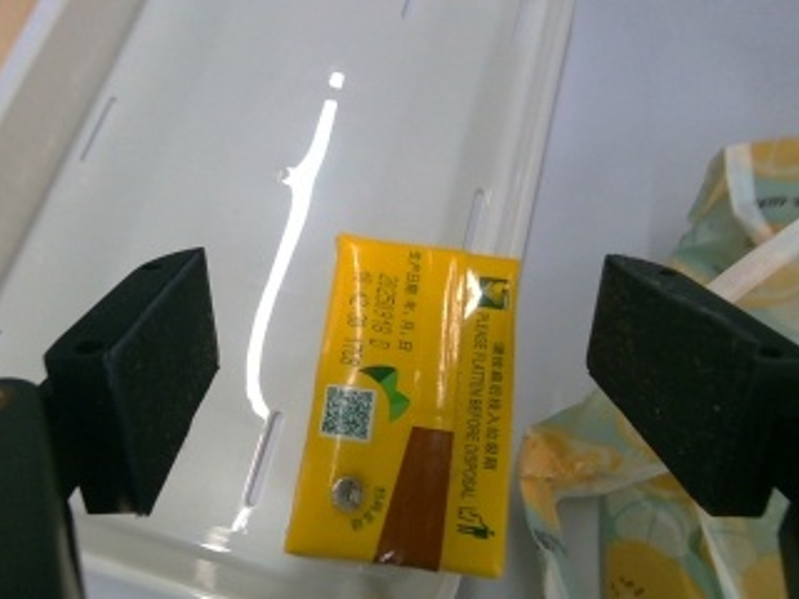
- 0.09 metres wide hole, the flat yellow drink carton at (x=405, y=423) pass or not
- yep
- Can you measure the flat yellow drink carton at (x=405, y=423) to the white tray at (x=213, y=150)? I need it in m. Answer in a sentence.
- The distance separating the flat yellow drink carton at (x=405, y=423) and the white tray at (x=213, y=150) is roughly 0.18 metres.
- Quick one: the lemon-print fabric bag at (x=787, y=188) or the white tray at (x=213, y=150), which is farther out from the camera? Answer in a sentence.
- Of the white tray at (x=213, y=150) and the lemon-print fabric bag at (x=787, y=188), the one farther from the camera is the white tray.
- What is the longest measurement of the flat yellow drink carton at (x=405, y=423)? I need it in m. Answer in a sentence.
- The length of the flat yellow drink carton at (x=405, y=423) is about 0.06 metres.
